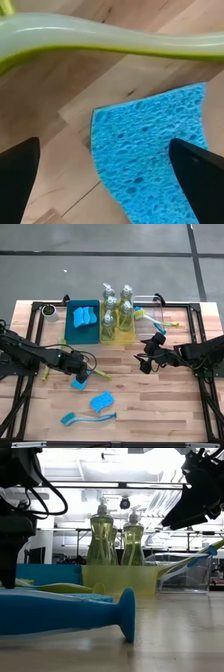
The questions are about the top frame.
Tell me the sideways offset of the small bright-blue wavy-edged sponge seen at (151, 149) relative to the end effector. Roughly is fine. 0.02 m to the right
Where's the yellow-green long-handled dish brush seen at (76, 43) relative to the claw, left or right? Left
